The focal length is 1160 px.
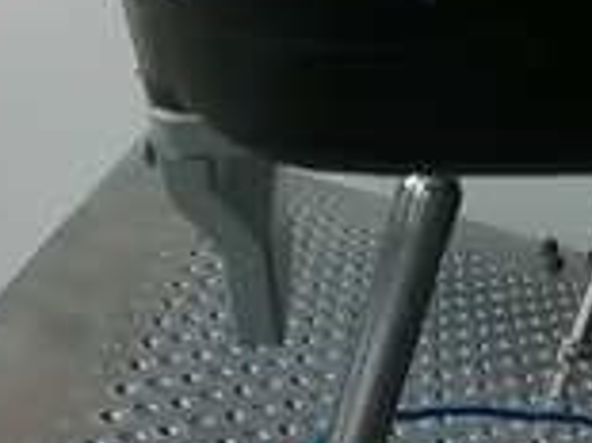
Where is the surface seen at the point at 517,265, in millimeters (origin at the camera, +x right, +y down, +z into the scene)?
(125, 25, 649)

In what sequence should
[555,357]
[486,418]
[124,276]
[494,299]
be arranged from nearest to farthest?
[486,418], [124,276], [555,357], [494,299]

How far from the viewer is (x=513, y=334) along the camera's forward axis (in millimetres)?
554

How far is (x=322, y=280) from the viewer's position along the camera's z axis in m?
0.558

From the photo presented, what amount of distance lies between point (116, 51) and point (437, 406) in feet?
2.427

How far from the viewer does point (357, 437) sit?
0.221 metres

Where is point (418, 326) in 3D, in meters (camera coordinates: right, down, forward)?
(0.023, 0.020, 0.214)

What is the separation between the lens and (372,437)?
0.221 m

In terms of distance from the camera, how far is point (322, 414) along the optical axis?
1.435ft

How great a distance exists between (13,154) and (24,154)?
0.45 inches

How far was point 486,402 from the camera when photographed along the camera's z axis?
0.480 m

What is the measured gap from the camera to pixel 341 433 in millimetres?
223

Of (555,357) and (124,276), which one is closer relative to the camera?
(124,276)

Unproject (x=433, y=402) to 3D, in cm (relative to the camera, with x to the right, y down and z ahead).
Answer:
(5.6, 7.4, 46.7)

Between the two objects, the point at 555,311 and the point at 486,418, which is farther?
the point at 555,311

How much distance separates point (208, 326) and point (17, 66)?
72.6 centimetres

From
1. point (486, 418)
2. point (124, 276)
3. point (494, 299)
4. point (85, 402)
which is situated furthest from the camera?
point (494, 299)

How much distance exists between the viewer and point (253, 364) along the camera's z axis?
0.461 meters

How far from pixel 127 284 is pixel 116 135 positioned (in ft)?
2.219

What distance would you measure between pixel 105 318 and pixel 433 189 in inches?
11.23

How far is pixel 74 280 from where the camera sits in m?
0.492

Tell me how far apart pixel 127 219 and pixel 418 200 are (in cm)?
37.7
